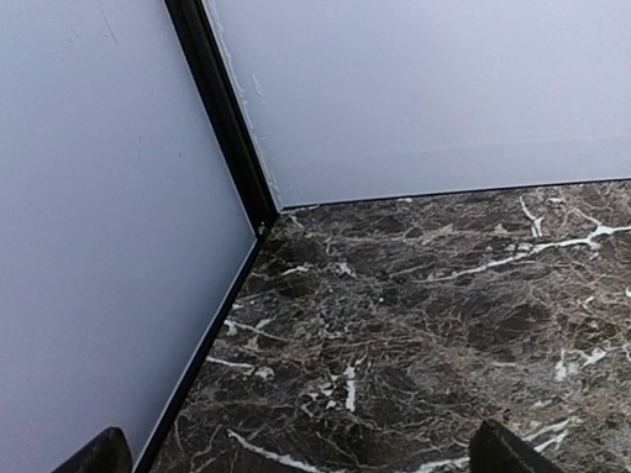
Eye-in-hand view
[request] What's the distance to point 518,106 from the camera position?
[reply] Roughly 406 mm
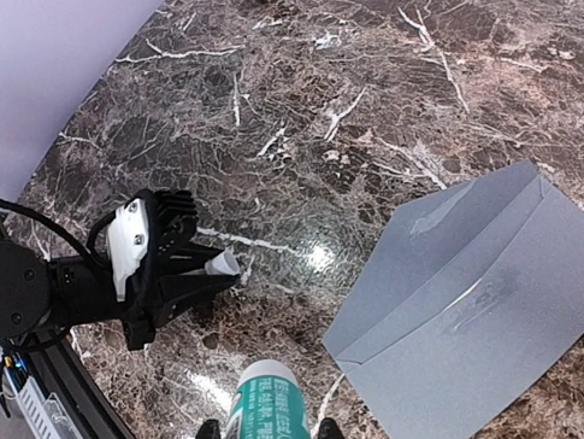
[request] What's the distance to point 175,408 from the camera position?
[reply] Roughly 337 mm
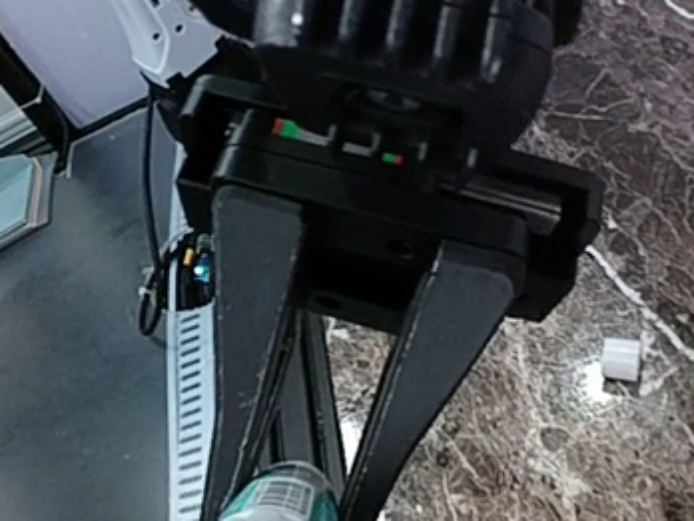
[request] What's the distance to point 441,336 from the camera position?
[reply] Roughly 140 mm
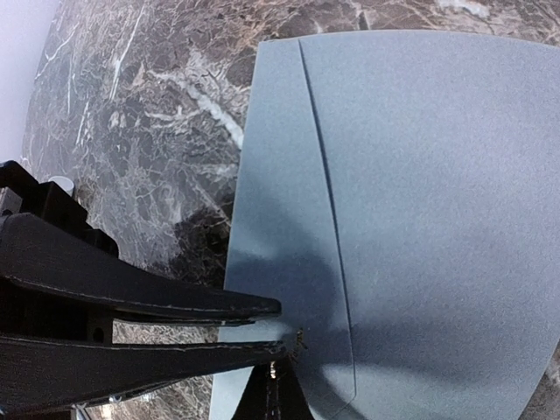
[request] What's the distance to point 356,335 from the camera position?
[reply] Roughly 81 mm
